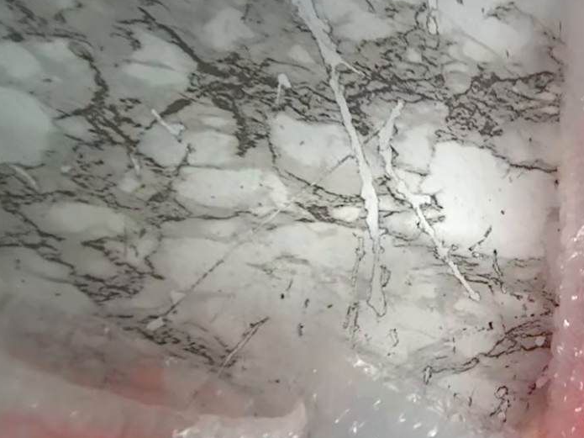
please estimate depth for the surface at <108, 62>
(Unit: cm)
About 21.0 centimeters.

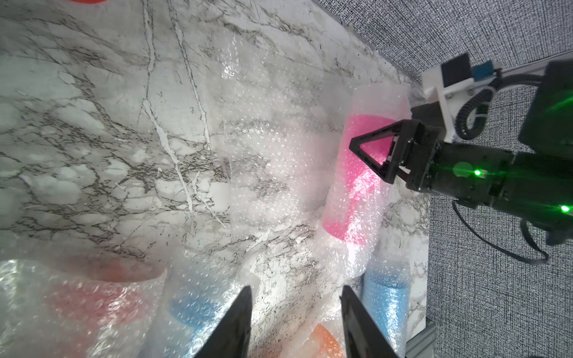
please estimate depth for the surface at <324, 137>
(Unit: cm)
About 37.7 centimeters.

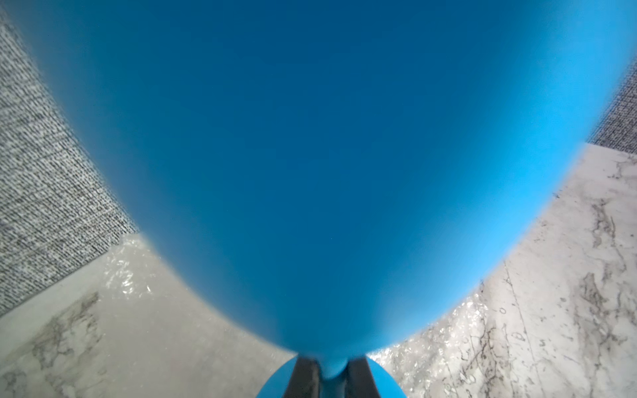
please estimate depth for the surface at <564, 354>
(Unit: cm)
About 19.6 centimeters.

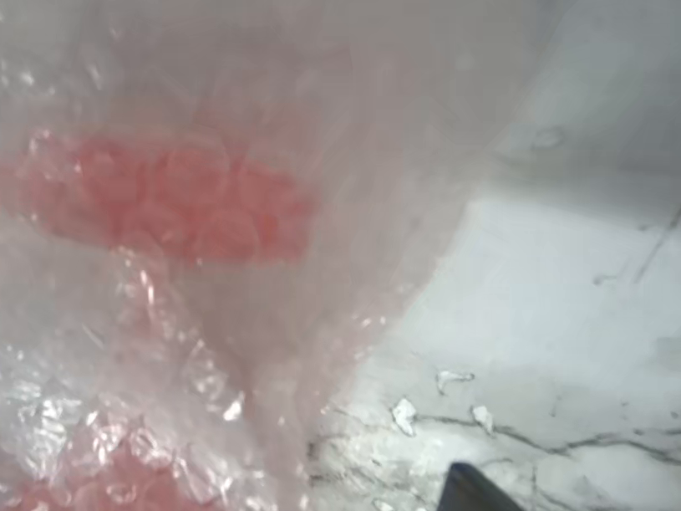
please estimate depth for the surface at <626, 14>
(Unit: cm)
About 13.4 centimeters.

